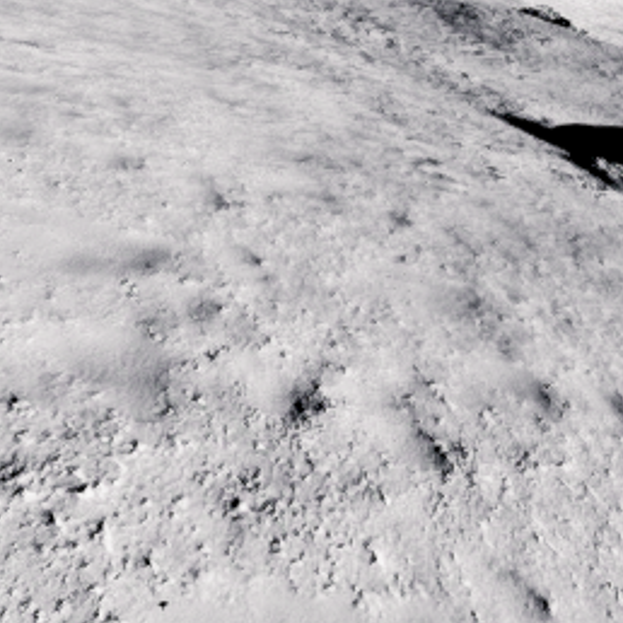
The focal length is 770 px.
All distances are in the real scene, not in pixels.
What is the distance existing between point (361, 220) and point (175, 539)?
6846mm

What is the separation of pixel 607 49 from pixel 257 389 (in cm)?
7863

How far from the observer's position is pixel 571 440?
23.1 feet

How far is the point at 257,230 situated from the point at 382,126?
987cm

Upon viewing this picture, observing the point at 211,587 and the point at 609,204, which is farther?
the point at 609,204

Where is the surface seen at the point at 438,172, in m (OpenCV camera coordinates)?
(2.41, -2.67, 15.19)

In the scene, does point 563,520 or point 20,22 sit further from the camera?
point 20,22

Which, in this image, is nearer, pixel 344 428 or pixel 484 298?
pixel 344 428

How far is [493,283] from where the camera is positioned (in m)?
10.2

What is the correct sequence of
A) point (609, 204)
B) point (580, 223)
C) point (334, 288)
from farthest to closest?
point (609, 204) > point (580, 223) > point (334, 288)

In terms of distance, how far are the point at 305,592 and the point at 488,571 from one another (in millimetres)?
1429

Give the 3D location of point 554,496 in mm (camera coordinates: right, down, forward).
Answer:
(1856, 1431, 6052)

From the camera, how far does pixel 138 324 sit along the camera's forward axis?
5642mm

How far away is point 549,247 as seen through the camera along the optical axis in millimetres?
13412

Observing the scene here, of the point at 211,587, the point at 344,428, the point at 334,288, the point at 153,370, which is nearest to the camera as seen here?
the point at 211,587

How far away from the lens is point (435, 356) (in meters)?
7.41

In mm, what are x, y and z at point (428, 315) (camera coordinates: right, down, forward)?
(1217, 46, 8256)

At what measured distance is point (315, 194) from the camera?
1046cm

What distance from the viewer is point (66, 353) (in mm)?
4952

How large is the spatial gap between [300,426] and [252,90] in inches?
424

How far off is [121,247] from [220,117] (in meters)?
5.90

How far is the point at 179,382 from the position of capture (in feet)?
17.1

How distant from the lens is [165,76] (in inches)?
507
